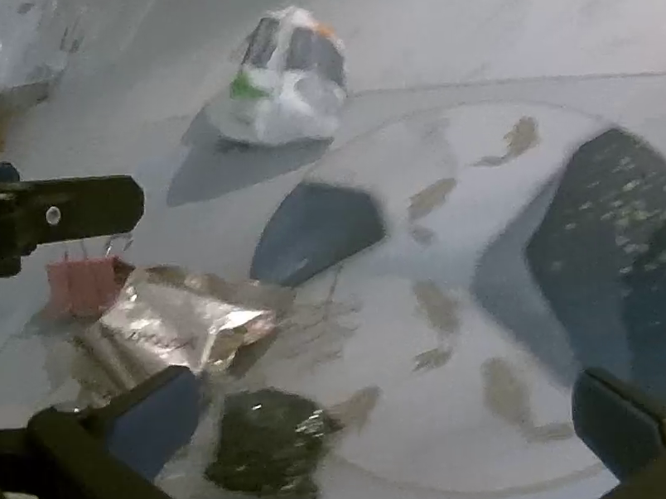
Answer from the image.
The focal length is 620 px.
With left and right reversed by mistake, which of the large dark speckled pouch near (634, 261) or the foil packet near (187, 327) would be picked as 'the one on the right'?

the foil packet

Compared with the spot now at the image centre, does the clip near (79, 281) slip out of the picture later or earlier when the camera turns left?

later

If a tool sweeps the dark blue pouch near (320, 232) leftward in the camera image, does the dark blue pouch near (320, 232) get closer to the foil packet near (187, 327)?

yes

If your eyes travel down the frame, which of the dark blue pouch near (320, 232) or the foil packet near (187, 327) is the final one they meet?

the foil packet

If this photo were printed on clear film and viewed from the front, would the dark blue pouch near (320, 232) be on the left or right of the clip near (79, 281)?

right

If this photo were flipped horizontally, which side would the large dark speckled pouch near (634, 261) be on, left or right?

left

